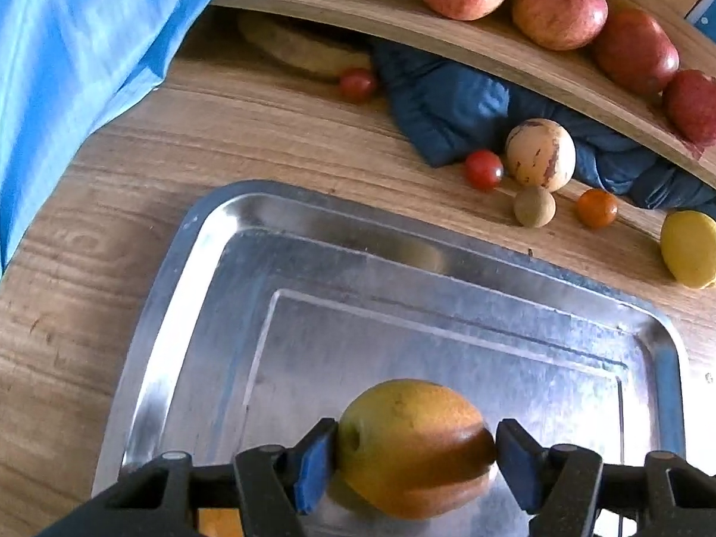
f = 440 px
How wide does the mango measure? About 2.0 inches
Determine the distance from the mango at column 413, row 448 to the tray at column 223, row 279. About 5.1 inches
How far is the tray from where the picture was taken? About 7.7 inches
